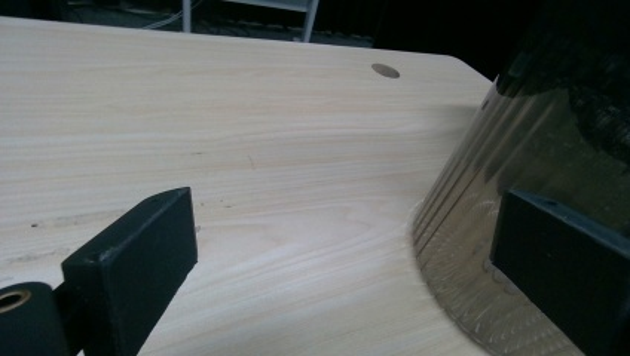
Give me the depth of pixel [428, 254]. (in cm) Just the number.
24.1
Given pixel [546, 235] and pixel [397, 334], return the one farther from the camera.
pixel [397, 334]
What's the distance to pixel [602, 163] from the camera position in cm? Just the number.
13.5
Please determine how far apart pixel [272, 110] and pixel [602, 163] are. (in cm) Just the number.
29.5
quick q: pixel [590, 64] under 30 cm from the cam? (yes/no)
yes
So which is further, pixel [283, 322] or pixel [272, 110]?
pixel [272, 110]
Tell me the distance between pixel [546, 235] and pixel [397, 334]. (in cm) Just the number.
16.1
